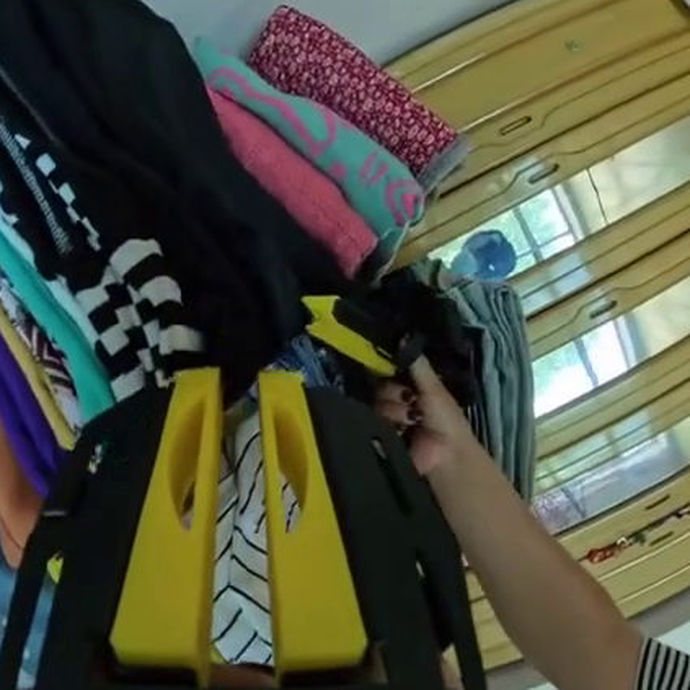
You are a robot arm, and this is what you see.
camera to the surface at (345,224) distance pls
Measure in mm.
Around 846 mm.
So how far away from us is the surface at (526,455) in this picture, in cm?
Around 88.4 cm.
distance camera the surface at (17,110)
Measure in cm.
Around 23.9 cm.
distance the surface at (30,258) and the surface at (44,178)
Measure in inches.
Around 2.1 in.
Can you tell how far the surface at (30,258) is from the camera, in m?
Around 0.251 m.
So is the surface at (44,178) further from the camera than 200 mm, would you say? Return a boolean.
True
